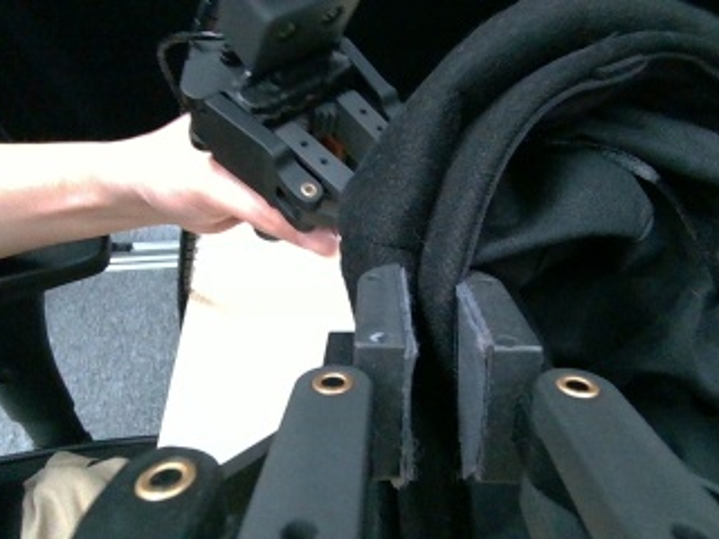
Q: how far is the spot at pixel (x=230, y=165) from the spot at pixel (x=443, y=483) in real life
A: 0.153 m
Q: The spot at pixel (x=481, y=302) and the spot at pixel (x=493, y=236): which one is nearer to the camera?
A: the spot at pixel (x=481, y=302)
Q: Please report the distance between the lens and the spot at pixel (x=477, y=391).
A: 0.072 m
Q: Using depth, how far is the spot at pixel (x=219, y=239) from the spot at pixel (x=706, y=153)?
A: 0.393 m
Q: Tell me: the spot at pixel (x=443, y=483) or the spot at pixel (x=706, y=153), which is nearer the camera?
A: the spot at pixel (x=443, y=483)
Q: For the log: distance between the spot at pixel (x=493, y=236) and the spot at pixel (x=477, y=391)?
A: 0.040 m
